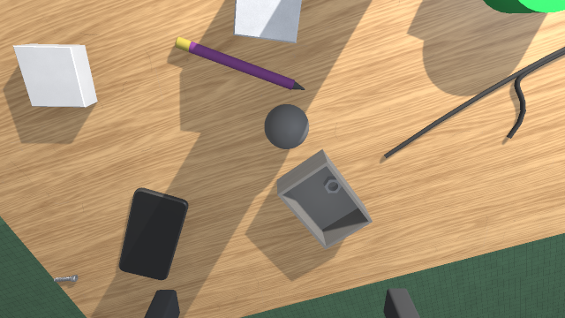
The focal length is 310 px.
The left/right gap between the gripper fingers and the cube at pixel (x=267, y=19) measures 1cm left.
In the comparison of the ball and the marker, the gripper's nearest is the ball.
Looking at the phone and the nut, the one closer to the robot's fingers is the nut.
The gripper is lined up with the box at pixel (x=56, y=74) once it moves 23cm left and 6cm up.
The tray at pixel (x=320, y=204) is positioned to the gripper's right.
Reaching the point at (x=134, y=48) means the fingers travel 16cm left, 9cm up and 25cm forward.
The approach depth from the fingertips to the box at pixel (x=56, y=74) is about 22cm.
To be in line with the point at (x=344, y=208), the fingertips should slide 9cm right.
